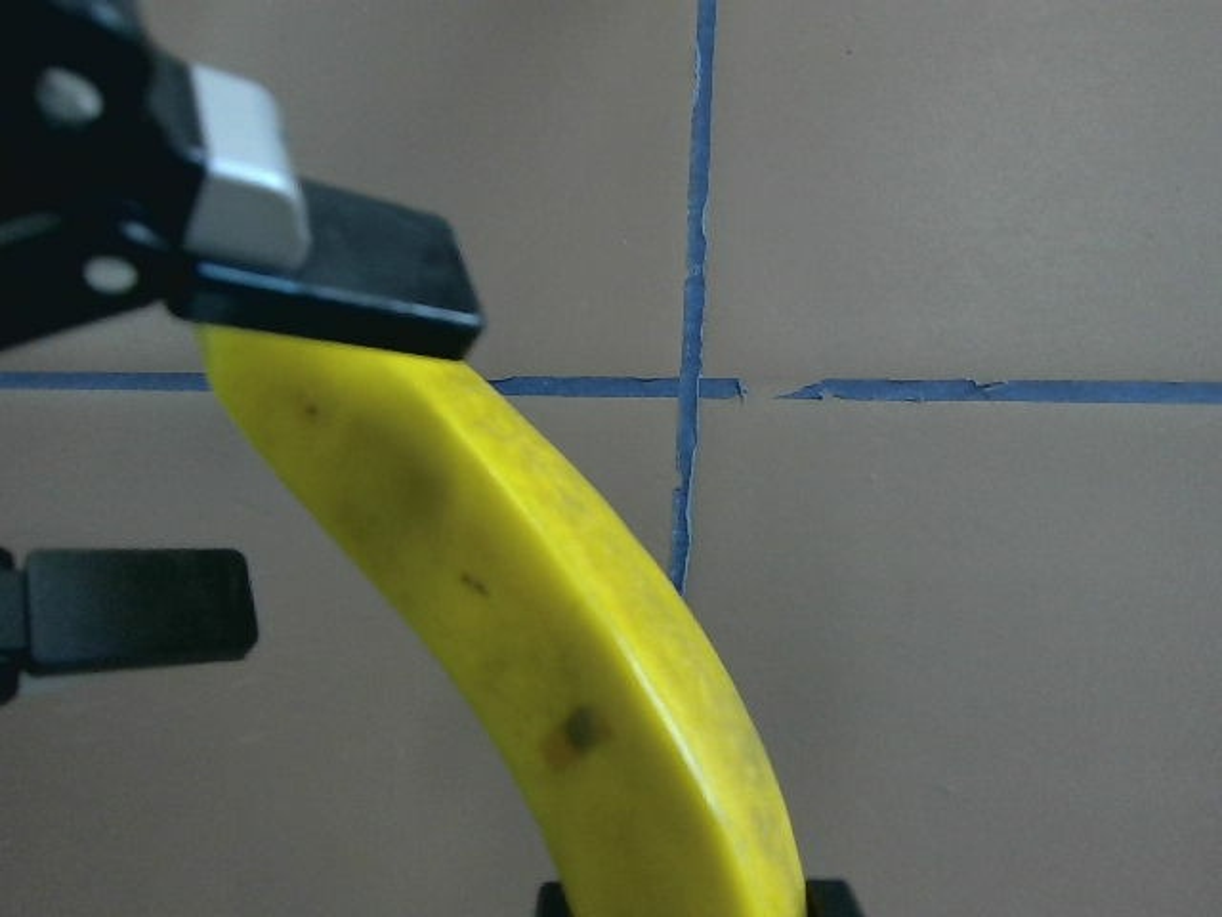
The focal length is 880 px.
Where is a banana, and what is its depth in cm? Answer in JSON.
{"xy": [608, 705], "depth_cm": 11.2}
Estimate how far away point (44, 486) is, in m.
0.449
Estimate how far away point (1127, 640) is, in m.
0.344
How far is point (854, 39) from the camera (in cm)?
45.2
